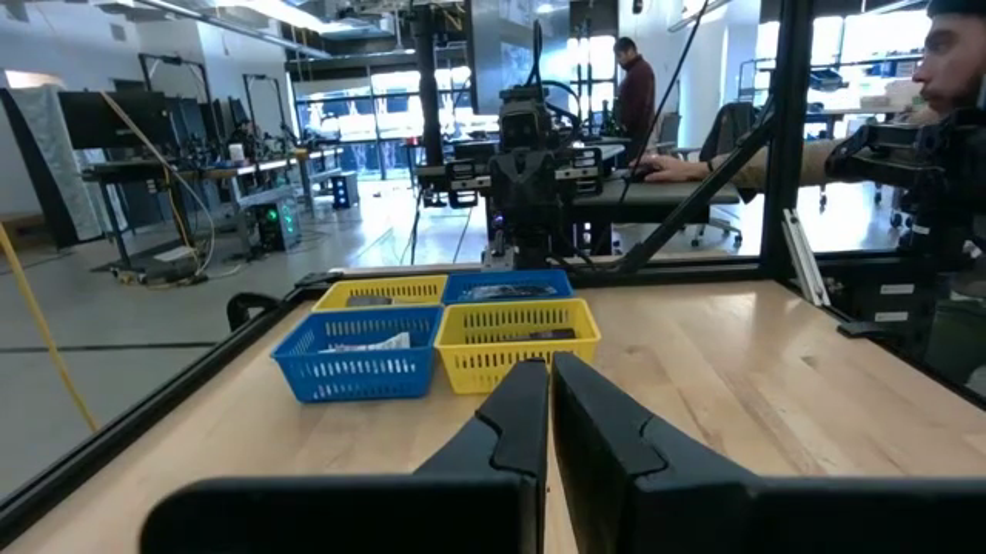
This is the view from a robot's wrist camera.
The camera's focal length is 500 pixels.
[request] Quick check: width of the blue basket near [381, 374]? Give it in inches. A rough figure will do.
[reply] 6 inches
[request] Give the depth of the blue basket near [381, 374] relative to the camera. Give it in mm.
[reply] 471 millimeters
